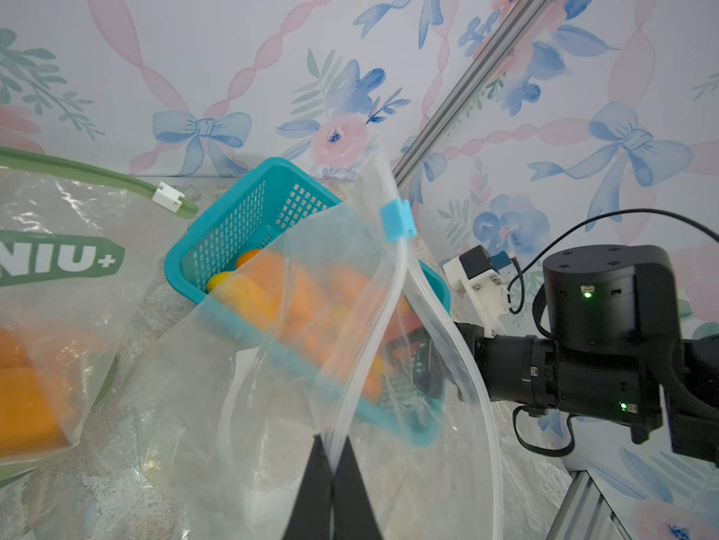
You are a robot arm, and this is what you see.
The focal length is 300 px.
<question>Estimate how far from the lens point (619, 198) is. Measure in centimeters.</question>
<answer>55.1 centimeters</answer>
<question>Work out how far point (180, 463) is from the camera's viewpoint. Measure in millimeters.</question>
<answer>275 millimeters</answer>
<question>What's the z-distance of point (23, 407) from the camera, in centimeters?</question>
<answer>16.6 centimeters</answer>
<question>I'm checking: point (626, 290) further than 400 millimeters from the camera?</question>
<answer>No</answer>
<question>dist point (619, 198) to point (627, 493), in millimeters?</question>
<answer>507 millimeters</answer>
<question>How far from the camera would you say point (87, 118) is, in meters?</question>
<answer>0.350 meters</answer>
